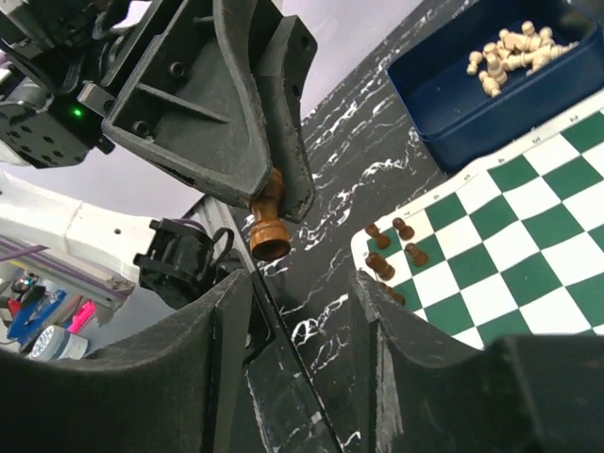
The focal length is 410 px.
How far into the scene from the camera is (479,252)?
0.37 meters

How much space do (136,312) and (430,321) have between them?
22.04 inches

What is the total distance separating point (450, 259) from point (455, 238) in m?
0.02

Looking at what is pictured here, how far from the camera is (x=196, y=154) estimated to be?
6.09 inches

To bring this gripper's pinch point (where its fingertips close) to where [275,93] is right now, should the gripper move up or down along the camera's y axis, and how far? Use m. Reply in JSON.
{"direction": "up", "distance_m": 0.079}

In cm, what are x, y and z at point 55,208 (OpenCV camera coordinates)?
(-26.6, -2.0, 45.0)

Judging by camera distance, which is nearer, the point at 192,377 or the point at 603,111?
the point at 192,377

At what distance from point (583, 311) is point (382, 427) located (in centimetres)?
28.0

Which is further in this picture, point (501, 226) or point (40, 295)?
point (40, 295)

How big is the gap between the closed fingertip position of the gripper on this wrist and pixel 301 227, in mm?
412

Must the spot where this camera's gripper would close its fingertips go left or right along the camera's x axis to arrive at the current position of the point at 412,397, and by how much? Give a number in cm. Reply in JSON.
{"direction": "right", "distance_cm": 1.7}

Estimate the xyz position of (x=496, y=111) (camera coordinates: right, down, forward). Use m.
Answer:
(0.189, -0.111, 0.389)

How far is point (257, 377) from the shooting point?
0.46 meters

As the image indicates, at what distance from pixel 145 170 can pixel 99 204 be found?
102 mm

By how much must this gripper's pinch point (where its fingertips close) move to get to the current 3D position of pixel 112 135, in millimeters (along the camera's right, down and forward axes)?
(-74, -56, 18)

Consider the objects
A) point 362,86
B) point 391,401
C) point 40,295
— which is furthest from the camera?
point 40,295

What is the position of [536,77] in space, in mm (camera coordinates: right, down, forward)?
(216, -137, 367)

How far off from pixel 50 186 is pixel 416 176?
0.60 m

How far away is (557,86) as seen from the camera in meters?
0.37

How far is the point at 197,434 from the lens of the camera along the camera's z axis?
8.6 centimetres

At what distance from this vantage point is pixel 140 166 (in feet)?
2.41

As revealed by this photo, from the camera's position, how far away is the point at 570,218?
12.94 inches

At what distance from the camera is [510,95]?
1.238ft

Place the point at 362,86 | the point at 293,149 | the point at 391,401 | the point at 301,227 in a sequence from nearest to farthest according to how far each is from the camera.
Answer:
the point at 391,401 → the point at 293,149 → the point at 301,227 → the point at 362,86

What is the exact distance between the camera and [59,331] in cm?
75.2

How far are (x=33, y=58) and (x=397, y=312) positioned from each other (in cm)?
25.8
